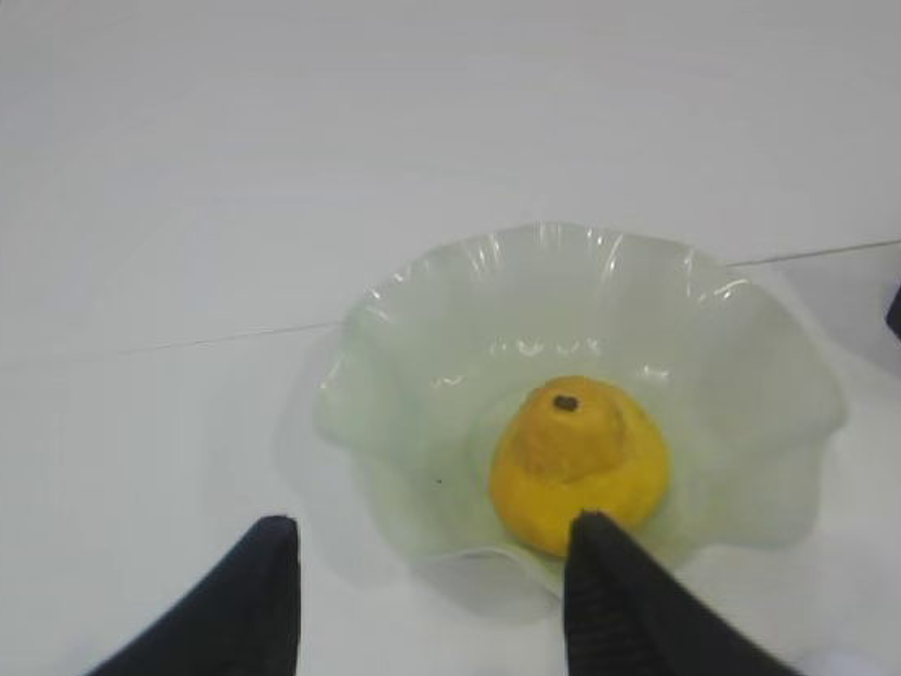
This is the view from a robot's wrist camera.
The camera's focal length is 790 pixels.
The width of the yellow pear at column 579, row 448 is 72 mm.
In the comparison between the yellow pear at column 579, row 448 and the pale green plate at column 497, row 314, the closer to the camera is the yellow pear.
